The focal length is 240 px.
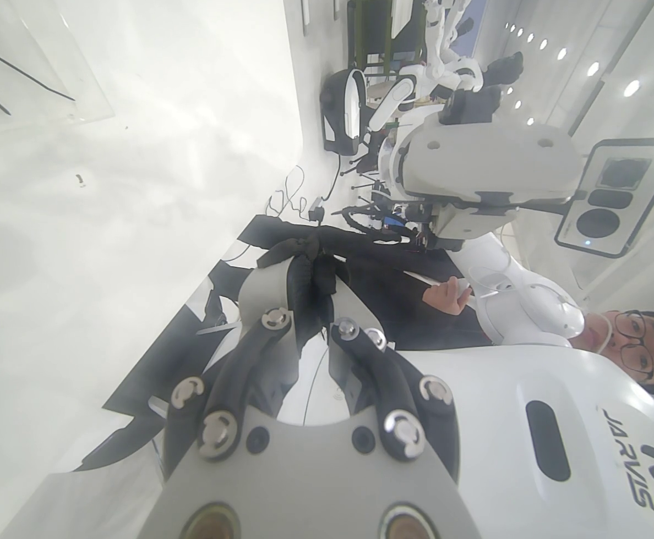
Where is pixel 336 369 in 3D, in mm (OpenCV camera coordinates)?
(3, 38, 95)

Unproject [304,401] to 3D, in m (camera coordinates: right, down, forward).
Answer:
(-0.032, 0.181, 0.341)

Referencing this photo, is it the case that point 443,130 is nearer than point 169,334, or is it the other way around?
point 443,130

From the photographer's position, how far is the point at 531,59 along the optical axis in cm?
501.6

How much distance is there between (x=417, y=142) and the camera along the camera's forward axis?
0.11 meters

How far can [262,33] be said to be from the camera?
1.422 feet

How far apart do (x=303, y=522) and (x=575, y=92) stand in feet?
21.87

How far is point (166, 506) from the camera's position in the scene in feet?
0.16

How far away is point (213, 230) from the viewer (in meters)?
0.41

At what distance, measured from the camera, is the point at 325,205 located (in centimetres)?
303.2

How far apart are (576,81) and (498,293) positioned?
6296mm

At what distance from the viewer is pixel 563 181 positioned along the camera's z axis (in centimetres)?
8.7

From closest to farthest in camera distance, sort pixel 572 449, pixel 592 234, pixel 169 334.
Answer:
pixel 592 234 → pixel 572 449 → pixel 169 334

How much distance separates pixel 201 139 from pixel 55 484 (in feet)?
3.91

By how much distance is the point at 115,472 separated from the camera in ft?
3.14

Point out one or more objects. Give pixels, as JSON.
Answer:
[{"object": "clear plastic tray", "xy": [84, 91]}]

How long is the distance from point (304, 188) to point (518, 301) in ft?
7.09

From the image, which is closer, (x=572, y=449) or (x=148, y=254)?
(x=572, y=449)
